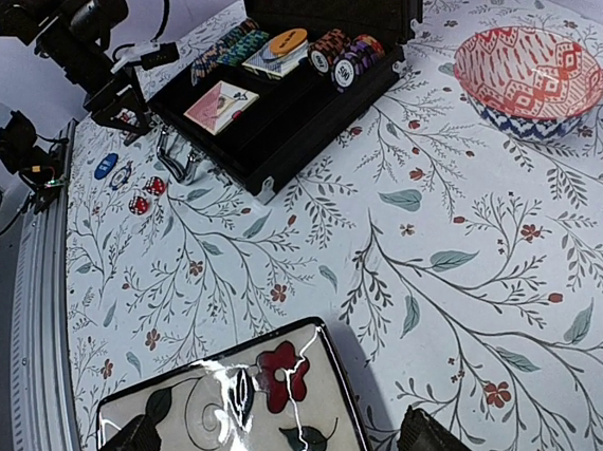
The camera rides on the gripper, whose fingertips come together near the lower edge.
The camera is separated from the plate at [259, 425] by 21 cm.
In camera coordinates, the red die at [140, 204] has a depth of 40 cm.
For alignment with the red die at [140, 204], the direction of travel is left.
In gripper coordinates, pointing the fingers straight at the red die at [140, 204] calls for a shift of 16 cm to the left and 3 cm down.
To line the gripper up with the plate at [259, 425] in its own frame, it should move 1 cm to the left and 10 cm down.
